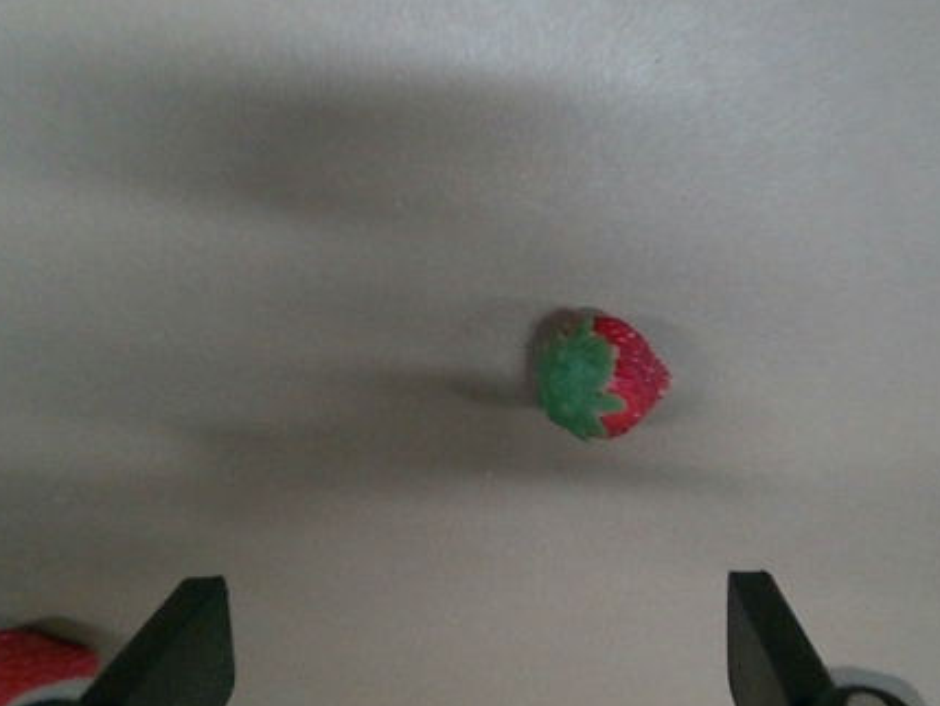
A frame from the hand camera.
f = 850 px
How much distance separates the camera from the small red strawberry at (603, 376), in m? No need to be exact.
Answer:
0.22
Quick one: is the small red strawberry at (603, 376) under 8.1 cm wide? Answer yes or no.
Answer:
yes
